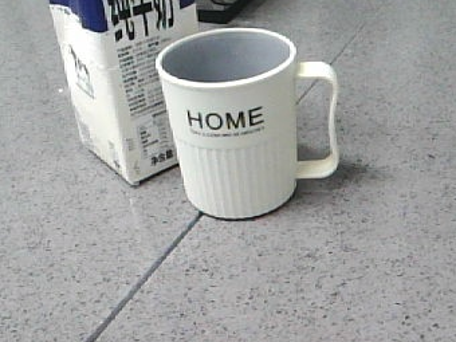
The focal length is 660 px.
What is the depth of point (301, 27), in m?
0.661
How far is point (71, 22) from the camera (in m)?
0.409
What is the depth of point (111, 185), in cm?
46.7
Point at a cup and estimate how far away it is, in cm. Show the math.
Pixel: (239, 122)
Edge pixels: (235, 28), (277, 209)
Size in the image = sqrt((277 - 235)^2 + (209 - 28)^2) = 186 px
Actual size ≈ 11.6 cm
Distance from the camera = focal length * actual size / size in the image = 660 * 11.6 / 186 = 41.2 cm
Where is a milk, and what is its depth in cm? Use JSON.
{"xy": [118, 43], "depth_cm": 39.7}
